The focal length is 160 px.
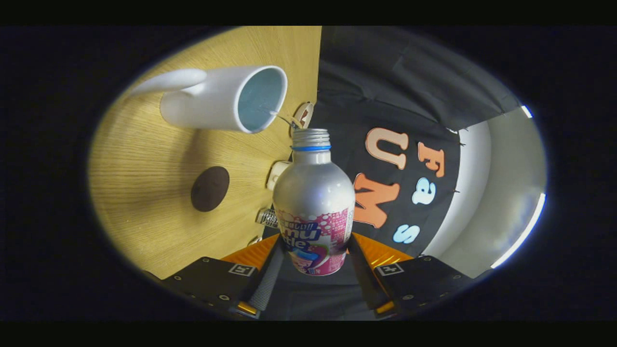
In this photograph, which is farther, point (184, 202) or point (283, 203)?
point (184, 202)

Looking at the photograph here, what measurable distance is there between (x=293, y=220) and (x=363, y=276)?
7.4 centimetres

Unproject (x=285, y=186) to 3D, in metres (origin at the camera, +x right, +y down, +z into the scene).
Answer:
(-0.020, 0.008, 0.112)

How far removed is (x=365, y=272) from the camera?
0.271 feet

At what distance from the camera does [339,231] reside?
0.118 m

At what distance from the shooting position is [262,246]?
117 mm

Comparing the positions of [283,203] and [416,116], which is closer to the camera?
[283,203]

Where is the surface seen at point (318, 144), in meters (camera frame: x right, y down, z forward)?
(0.004, -0.026, 0.108)

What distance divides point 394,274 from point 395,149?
86.5cm

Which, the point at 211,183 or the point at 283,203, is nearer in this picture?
the point at 283,203

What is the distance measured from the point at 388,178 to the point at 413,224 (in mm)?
374

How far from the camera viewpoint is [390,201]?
2.563 feet

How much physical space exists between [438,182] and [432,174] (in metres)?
0.089

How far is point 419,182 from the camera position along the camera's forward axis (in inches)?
30.01

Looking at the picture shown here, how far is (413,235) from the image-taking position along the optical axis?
2.450 ft

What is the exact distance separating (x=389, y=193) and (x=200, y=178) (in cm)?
84.1

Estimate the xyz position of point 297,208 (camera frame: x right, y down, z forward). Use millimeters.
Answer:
(-11, 26, 107)

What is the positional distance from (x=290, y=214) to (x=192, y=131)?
19.4 cm

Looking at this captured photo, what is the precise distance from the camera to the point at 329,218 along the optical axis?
10.9cm

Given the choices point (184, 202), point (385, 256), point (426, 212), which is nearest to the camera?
point (385, 256)

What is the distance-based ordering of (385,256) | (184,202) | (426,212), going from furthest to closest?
(426,212) → (184,202) → (385,256)

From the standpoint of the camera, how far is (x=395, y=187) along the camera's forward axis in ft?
2.554

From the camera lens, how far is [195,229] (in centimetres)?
22.7
